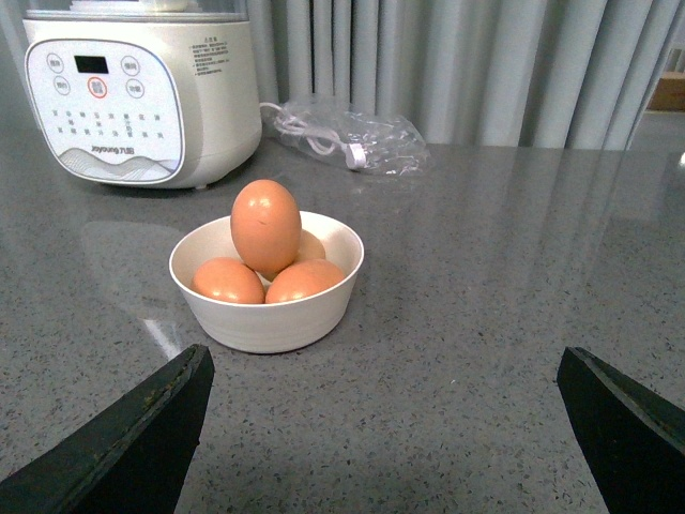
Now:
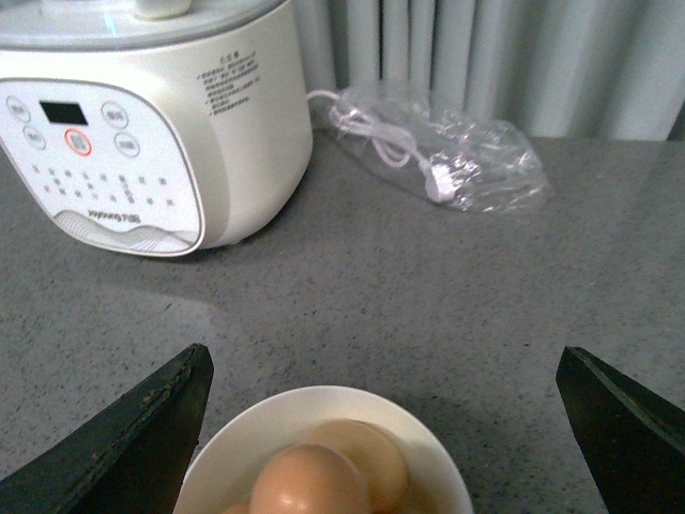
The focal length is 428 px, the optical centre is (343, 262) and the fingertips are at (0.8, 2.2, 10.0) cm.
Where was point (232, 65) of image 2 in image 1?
[212, 45]
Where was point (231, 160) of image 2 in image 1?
[206, 110]
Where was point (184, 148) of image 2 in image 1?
[177, 92]
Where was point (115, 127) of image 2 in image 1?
[128, 75]
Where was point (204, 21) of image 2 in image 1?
[196, 14]
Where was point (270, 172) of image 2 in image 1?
[231, 130]
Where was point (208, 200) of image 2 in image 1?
[188, 136]
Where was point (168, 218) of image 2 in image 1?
[157, 149]
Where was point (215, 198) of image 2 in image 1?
[193, 137]
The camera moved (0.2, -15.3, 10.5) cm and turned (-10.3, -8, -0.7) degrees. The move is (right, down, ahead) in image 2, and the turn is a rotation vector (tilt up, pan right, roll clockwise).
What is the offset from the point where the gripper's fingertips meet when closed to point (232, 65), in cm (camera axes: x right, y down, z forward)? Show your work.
In image 1: (212, 45)
Lens distortion: small
Without the rotation = (212, 45) rotated by (10.3, 8, 0.7) degrees = (267, -54)
Disparity in y = -54 - 65 = -119 px
Pixels from centre = -54 - 262 = -316 px
Depth = (focal length × move down - pixels from centre × move ahead) / disparity = (428 × (-15.3) - (-316) × 10.5) / (-119) = (-6548.4 - (-3318)) / (-119) = -3230.4 / (-119) = 27.1 cm
Right of the camera = (x - centre x) × depth / focal length = (232 - 343) × 27.1 / 428 = -7.0 cm
Down from the camera = (y - centre y) × depth / focal length = (65 - 262) × 27.1 / 428 = -12.5 cm
Offset = (right, down, depth) - fingertips = (-7.0, -12.5, 27.1) - (0.8, 2.2, 10.0) = (-7.8, -14.7, 17.1) cm
Would the fingertips close on that exact spot? no
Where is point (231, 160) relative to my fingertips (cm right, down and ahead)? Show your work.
In image 1: (206, 110)
Lens distortion: small
Without the rotation = (206, 110) rotated by (10.3, 8, 0.7) degrees = (263, 22)
Disparity in y = 22 - 160 = -138 px
Pixels from centre = 22 - 262 = -240 px
Depth = (focal length × move down - pixels from centre × move ahead) / disparity = (428 × (-15.3) - (-240) × 10.5) / (-138) = (-6548.4 - (-2520)) / (-138) = -4028.4 / (-138) = 29.2 cm
Right of the camera = (x - centre x) × depth / focal length = (231 - 343) × 29.2 / 428 = -7.6 cm
Down from the camera = (y - centre y) × depth / focal length = (160 - 262) × 29.2 / 428 = -7.0 cm
Offset = (right, down, depth) - fingertips = (-7.6, -7.0, 29.2) - (0.8, 2.2, 10.0) = (-8.4, -9.2, 19.2) cm
Would the fingertips close on that exact spot? no
